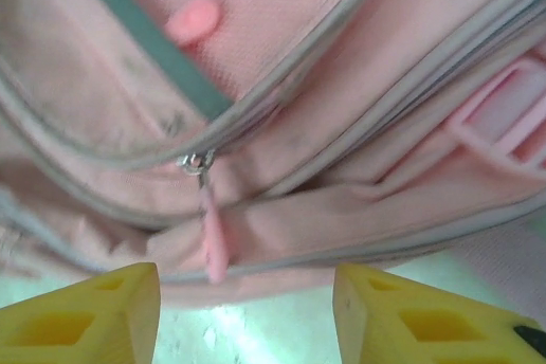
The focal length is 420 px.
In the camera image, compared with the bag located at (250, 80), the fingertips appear lower.
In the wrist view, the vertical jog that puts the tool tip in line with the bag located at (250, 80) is 1.0 in up.
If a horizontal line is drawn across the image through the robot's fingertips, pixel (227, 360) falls below it.
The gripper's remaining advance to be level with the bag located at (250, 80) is 2.5 in.
